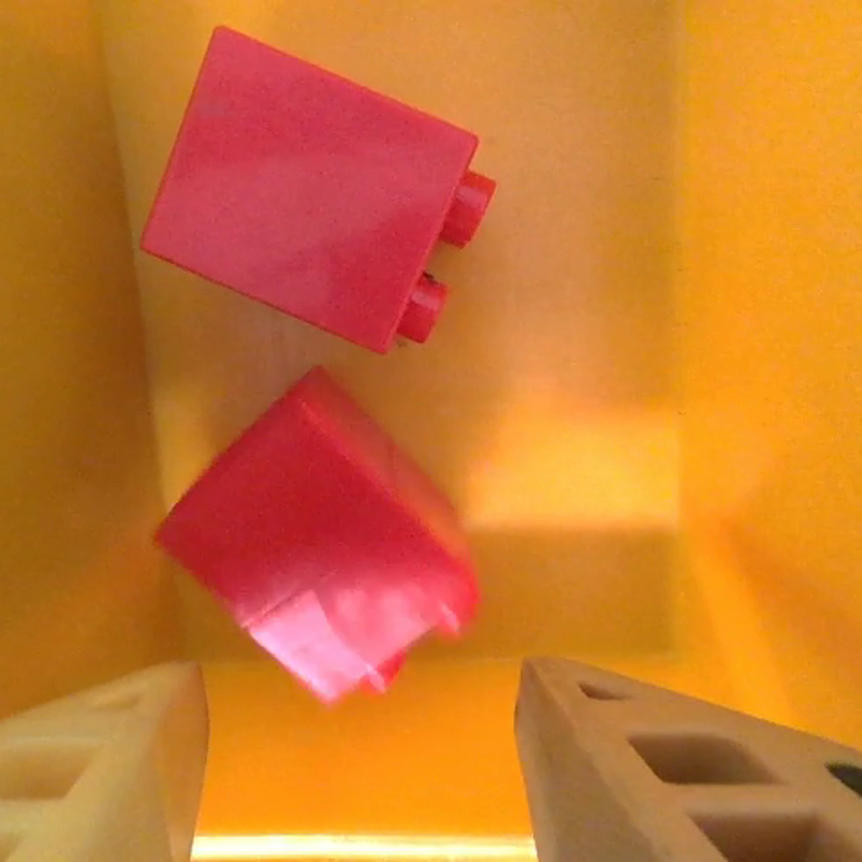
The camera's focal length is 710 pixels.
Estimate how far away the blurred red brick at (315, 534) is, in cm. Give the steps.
Real span ~ 4.0 cm
Edge pixels: (230, 445), (417, 641)
Apparent span = sqrt((417 - 230)**2 + (641 - 445)**2) = 271 px
Depth = focal length * real span / apparent span = 710 * 4.0 / 271 = 10.5 cm
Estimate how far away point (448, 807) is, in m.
0.104
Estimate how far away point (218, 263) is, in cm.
9.5
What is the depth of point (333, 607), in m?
0.105
